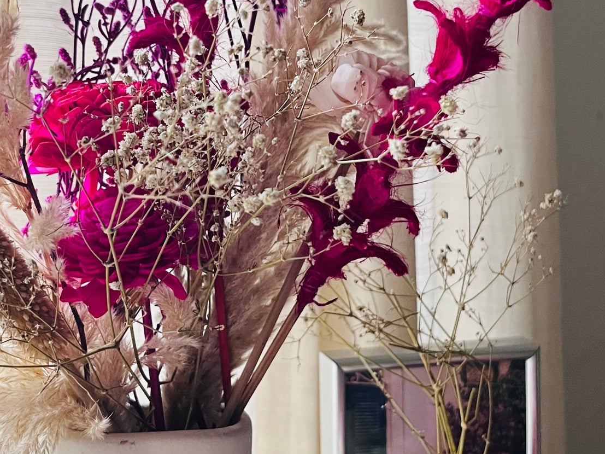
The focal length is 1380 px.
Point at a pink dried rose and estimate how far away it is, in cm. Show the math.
Position in the image: (119, 249)
Endpoints: (63, 266), (194, 226)
Span in the image = sqrt((194 - 63)**2 + (266 - 226)**2) = 137 px
Real span ~ 5.7 cm
Distance from the camera = focal length * real span / span in the image = 1380 * 5.7 / 137 = 57.4 cm
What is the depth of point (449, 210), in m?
0.98
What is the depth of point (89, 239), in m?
0.58
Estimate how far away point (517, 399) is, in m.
0.76
